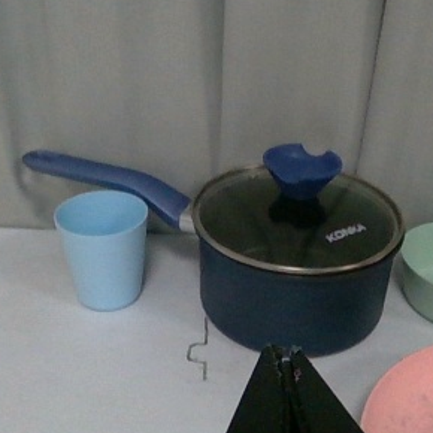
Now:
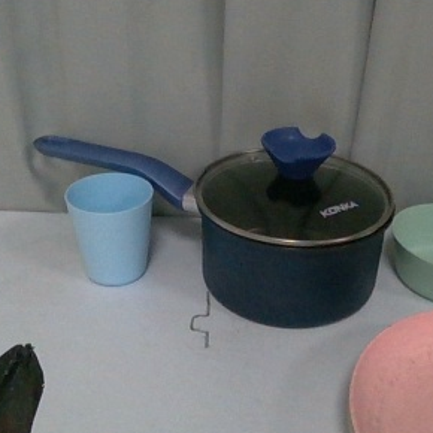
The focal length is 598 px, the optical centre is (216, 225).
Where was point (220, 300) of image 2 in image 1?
[219, 327]
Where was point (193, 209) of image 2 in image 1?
[190, 230]
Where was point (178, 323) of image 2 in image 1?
[174, 352]
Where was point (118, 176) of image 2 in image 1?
[111, 195]
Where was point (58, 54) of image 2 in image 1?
[48, 65]
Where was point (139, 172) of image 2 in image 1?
[133, 190]
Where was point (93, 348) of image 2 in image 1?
[83, 381]
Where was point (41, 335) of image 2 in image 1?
[28, 367]
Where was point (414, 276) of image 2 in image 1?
[424, 301]
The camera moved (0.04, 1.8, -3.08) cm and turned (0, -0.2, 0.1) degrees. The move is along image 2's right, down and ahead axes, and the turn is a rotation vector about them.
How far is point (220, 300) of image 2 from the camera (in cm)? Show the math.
Match in image 1: (219, 327)
Lens distortion: small
Without the rotation = (219, 327) rotated by (0, 0.2, -0.1) degrees = (221, 327)
Parallax in y = 327 - 300 = 27 px
Pixels from centre = 327 - 225 = 102 px
Depth = (focal length * move down - pixels from centre * move ahead) / parallax = (598 * 1.8 - 102 * (-3.08)) / 27 = (1076.4 - (-314.16)) / 27 = 1390.56 / 27 = 51.5 cm
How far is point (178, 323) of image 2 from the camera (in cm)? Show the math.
Match in image 1: (174, 352)
Lens distortion: small
Without the rotation = (174, 352) rotated by (0, 0.2, -0.1) degrees = (176, 352)
Parallax in y = 352 - 323 = 29 px
Pixels from centre = 352 - 225 = 127 px
Depth = (focal length * move down - pixels from centre * move ahead) / parallax = (598 * 1.8 - 127 * (-3.08)) / 29 = (1076.4 - (-391.16)) / 29 = 1467.56 / 29 = 50.6 cm
